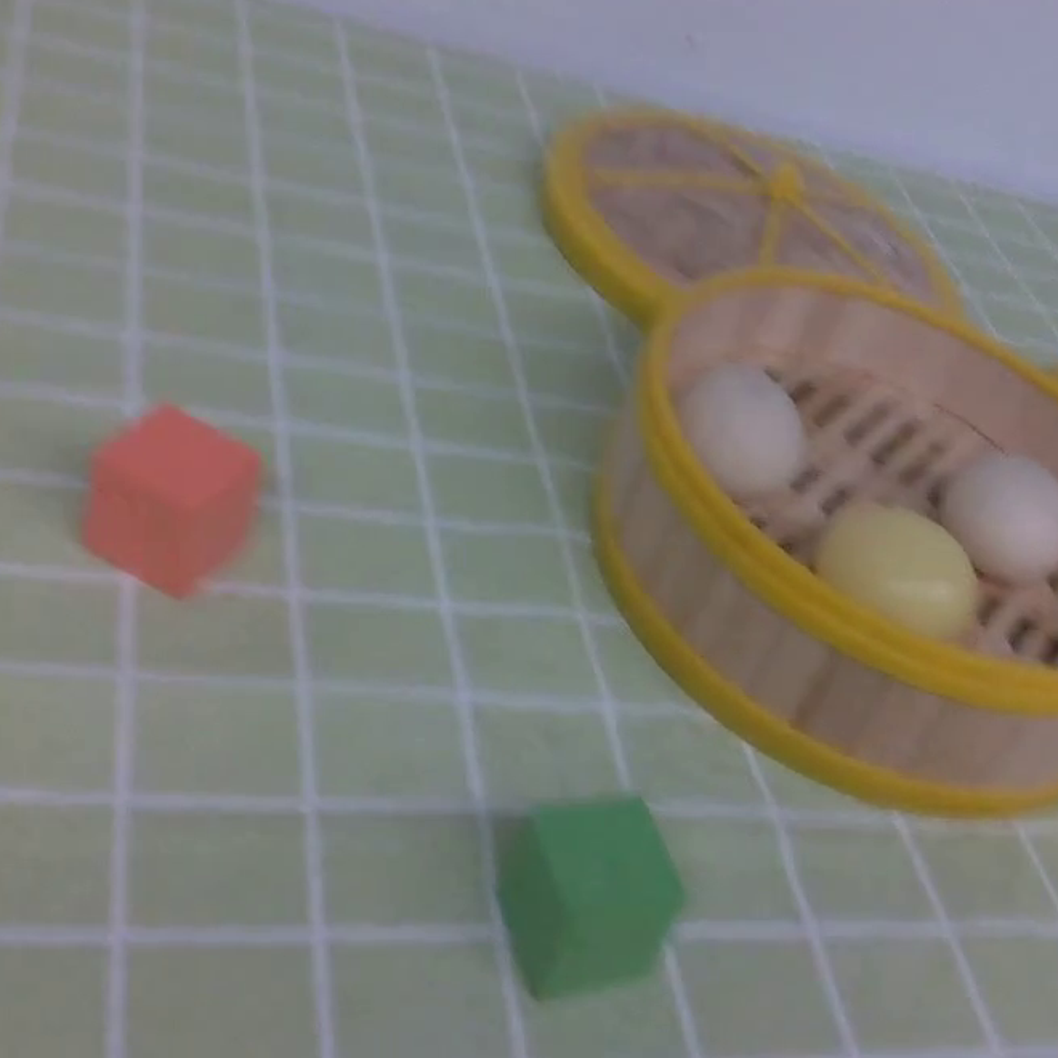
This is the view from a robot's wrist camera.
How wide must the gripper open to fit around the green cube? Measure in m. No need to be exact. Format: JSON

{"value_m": 0.05}

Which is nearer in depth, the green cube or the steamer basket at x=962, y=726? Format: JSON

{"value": "green cube"}

